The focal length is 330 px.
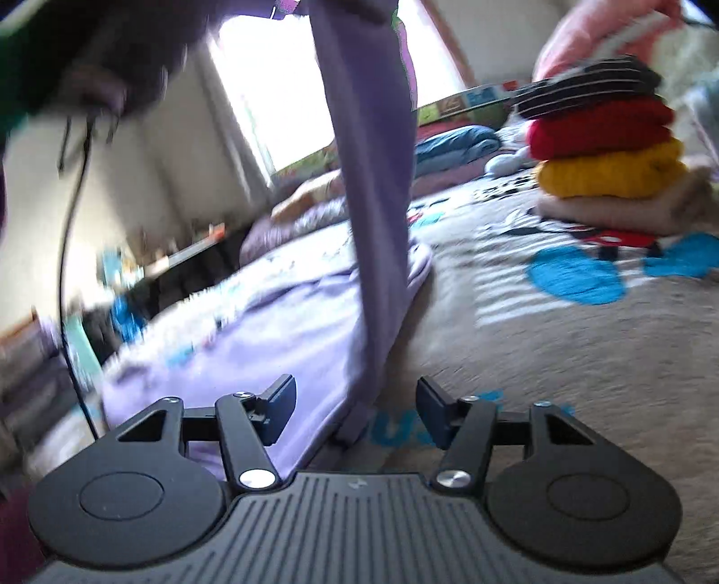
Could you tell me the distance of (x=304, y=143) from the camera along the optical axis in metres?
1.909

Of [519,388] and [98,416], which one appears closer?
[519,388]

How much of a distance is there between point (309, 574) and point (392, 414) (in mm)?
170

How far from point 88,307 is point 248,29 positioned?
2.027 metres

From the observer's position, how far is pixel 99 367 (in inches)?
46.64

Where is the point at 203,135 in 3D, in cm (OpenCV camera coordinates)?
(-105.8, -117.0, 195.6)

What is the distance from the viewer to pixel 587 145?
0.943 feet

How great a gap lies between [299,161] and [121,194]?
135.6cm

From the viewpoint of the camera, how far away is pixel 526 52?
4.094 ft

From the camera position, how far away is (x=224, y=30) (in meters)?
1.653

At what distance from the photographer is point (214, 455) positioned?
0.636ft

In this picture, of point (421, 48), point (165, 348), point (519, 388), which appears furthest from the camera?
point (421, 48)

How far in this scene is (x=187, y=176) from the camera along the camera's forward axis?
216.9cm

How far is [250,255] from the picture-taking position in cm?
171.2

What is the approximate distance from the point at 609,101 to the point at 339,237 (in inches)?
34.81

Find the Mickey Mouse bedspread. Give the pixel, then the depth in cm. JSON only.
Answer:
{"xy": [539, 351], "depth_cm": 18.9}

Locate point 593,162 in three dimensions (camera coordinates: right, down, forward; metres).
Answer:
(0.274, -0.162, 0.288)

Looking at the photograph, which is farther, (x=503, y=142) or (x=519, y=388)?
(x=503, y=142)
